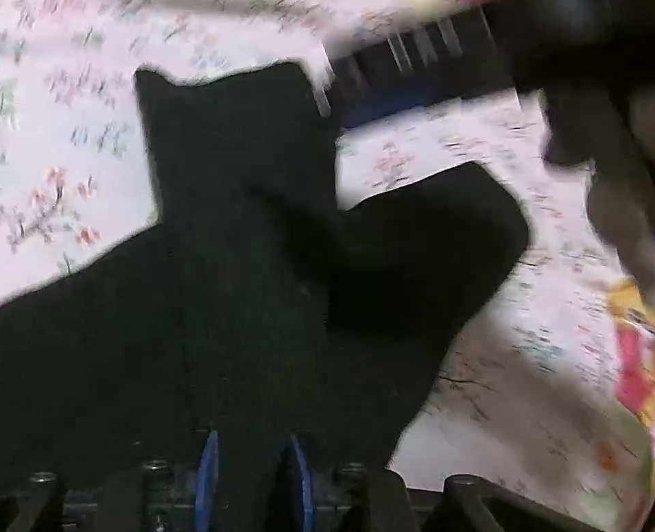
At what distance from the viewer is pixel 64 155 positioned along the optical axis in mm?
233

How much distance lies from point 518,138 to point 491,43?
0.431 meters

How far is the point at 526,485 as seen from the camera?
0.251 metres

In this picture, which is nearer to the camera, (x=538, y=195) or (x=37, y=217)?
(x=37, y=217)

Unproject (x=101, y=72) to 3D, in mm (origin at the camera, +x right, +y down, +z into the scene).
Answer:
(-136, -126, 282)

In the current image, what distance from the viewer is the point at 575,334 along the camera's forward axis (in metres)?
0.341

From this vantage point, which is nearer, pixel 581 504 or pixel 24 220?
pixel 24 220

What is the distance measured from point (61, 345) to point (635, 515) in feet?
1.185

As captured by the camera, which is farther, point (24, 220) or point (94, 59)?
point (94, 59)

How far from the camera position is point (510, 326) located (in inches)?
12.52

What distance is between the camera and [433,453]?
23.6 centimetres

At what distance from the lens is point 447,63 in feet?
0.400

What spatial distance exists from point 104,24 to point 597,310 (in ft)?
1.426

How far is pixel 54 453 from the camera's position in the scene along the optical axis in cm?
14.4

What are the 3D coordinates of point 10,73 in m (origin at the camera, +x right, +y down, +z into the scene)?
(-0.183, -0.123, 0.247)

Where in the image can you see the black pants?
[238,286]

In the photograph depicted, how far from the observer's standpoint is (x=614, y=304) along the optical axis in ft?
1.314

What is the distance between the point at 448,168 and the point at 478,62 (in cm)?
23.6
